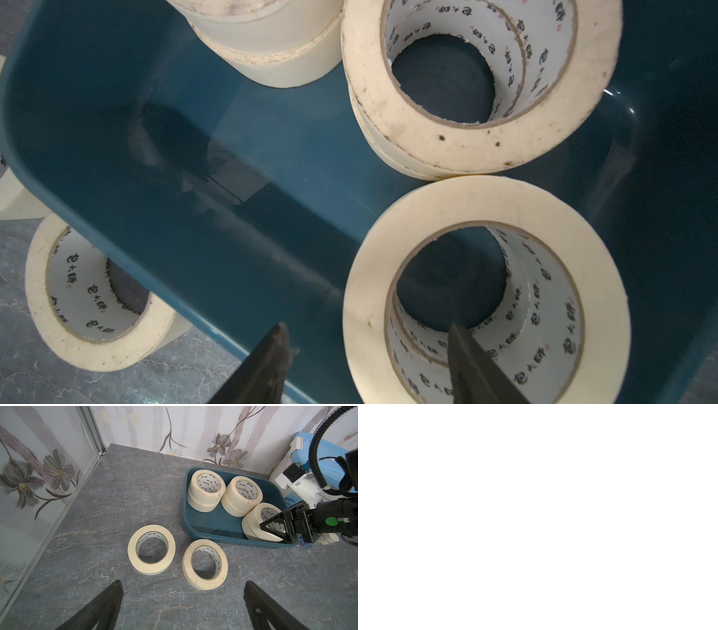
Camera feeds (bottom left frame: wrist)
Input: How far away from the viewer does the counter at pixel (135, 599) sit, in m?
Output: ~0.284 m
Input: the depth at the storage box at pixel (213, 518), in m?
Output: ~0.426 m
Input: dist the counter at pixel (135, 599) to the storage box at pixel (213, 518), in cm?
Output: ~30.7 cm
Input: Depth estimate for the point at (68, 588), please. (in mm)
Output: ~273 mm
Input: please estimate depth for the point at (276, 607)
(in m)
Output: ~0.066 m
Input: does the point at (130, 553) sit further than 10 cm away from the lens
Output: Yes
